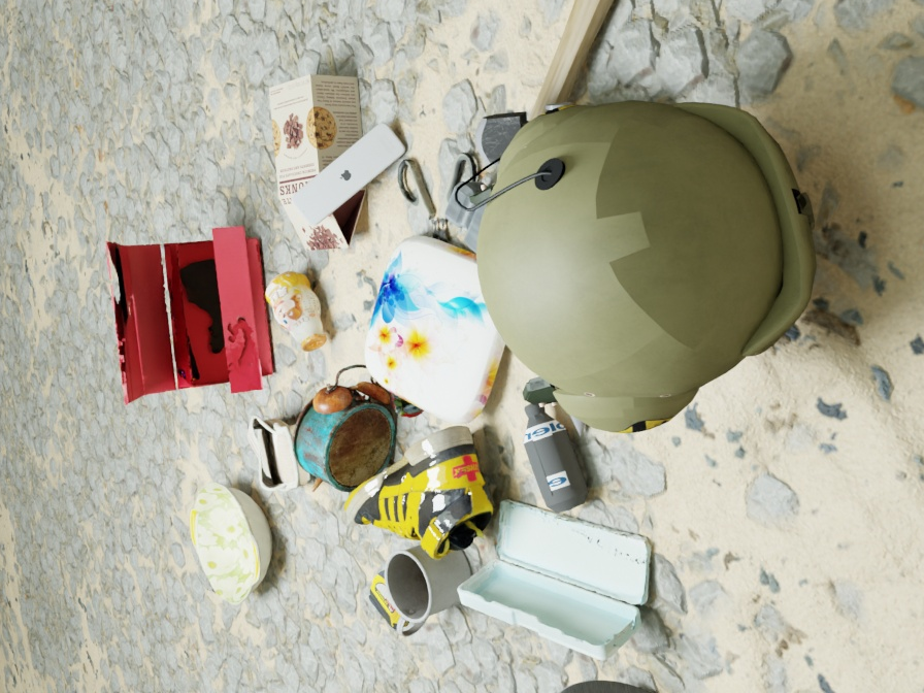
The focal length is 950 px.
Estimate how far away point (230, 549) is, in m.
1.44
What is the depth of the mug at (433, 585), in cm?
111.3
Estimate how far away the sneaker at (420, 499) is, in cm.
108.5
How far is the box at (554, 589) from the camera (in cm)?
95.4
